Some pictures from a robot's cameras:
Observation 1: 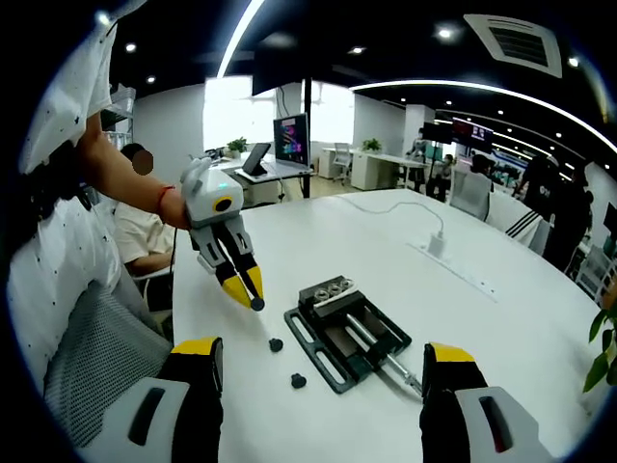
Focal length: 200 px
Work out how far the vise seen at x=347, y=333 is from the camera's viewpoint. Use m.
The camera is separated from the vise seen at x=347, y=333 by 0.250 meters.
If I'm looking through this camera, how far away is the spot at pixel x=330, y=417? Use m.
The spot at pixel x=330, y=417 has a depth from the camera of 0.168 meters.
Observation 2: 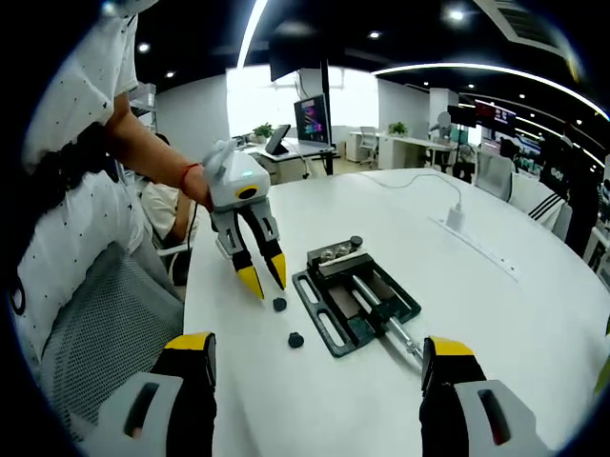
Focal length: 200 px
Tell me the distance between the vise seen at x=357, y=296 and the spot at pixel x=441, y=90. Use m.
The direct distance between the vise seen at x=357, y=296 and the spot at pixel x=441, y=90 works out to 6.059 meters.
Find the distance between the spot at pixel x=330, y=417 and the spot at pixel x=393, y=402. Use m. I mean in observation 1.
The estimated distance from the spot at pixel x=393, y=402 to the spot at pixel x=330, y=417 is 0.078 meters.
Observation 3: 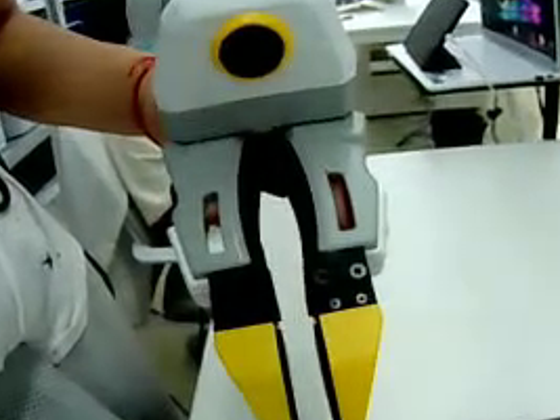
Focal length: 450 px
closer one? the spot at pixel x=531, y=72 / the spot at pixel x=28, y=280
Of the spot at pixel x=531, y=72 and the spot at pixel x=28, y=280, the camera is closer to the spot at pixel x=28, y=280.
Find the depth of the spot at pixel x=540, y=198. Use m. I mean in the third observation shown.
Seen from the camera, the spot at pixel x=540, y=198 lies at a depth of 0.509 meters.
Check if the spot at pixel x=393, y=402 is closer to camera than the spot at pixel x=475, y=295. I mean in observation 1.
yes
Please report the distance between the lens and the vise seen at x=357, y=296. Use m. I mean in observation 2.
The vise seen at x=357, y=296 lies at roughly 0.246 meters from the camera.
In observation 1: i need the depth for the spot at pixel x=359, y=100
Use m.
From the lens, the spot at pixel x=359, y=100 is about 4.372 meters away.
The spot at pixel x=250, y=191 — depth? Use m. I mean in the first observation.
The spot at pixel x=250, y=191 is at a depth of 2.871 meters.
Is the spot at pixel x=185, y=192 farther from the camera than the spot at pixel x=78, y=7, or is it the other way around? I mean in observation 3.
Of the spot at pixel x=185, y=192 and the spot at pixel x=78, y=7, the more distant from the viewpoint is the spot at pixel x=78, y=7.
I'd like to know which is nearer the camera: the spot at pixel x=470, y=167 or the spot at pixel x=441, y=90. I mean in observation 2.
In the comparison between the spot at pixel x=470, y=167 and the spot at pixel x=441, y=90, the closer to the camera is the spot at pixel x=470, y=167.
